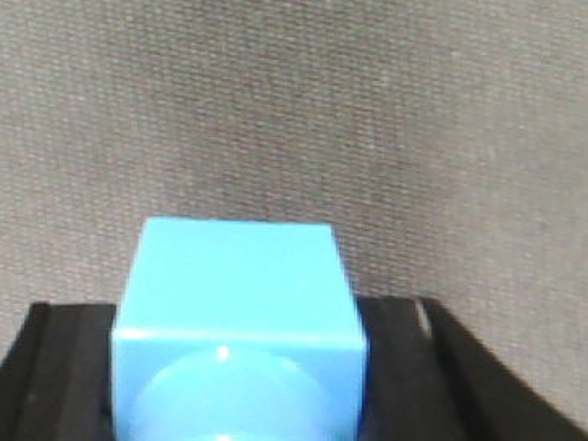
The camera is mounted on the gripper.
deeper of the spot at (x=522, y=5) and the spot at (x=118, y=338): spot at (x=522, y=5)
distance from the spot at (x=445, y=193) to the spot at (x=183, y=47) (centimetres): 7.3
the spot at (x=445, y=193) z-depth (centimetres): 19.8
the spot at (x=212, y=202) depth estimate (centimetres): 20.1
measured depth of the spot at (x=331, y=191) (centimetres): 19.9
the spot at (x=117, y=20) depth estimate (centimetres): 19.0
